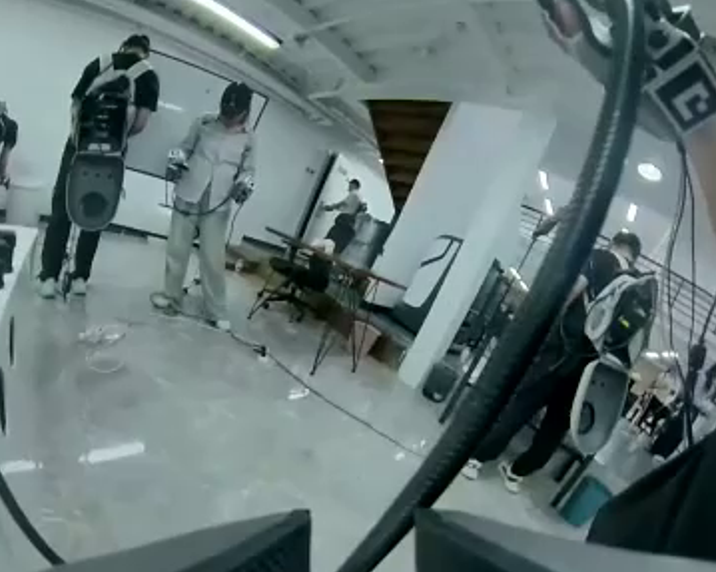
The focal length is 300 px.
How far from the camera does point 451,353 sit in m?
2.701

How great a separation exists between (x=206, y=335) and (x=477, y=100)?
3.035m

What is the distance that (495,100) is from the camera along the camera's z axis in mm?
2510

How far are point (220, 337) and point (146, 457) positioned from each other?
1088 millimetres

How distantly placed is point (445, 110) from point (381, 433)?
3306mm

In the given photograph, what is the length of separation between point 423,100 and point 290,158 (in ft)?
7.373

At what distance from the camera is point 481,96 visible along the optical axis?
2.563m

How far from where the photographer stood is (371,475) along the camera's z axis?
1101mm

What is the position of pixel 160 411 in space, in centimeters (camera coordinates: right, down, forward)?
(-76.4, 44.0, 95.8)

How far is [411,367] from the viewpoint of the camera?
7.879ft

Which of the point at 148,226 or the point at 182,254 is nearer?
the point at 182,254

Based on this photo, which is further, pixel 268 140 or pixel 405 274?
pixel 268 140

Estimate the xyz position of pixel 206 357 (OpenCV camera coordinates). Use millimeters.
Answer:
(-822, 356, 1492)

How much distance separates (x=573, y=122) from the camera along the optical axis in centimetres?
221.2

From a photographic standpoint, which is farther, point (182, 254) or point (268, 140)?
point (268, 140)

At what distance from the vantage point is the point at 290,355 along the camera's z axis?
77.79 inches

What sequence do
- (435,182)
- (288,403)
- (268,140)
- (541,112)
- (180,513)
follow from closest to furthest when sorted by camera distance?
(180,513)
(288,403)
(541,112)
(435,182)
(268,140)

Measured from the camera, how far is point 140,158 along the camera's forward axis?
192.8 cm

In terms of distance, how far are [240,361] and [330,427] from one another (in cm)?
65.0

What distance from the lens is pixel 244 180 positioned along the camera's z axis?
180.4 cm

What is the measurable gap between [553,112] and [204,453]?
3.202 m

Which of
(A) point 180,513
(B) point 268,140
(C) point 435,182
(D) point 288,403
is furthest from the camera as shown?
(B) point 268,140

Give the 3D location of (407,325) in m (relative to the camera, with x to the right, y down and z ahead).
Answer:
(0.496, 0.387, 2.953)
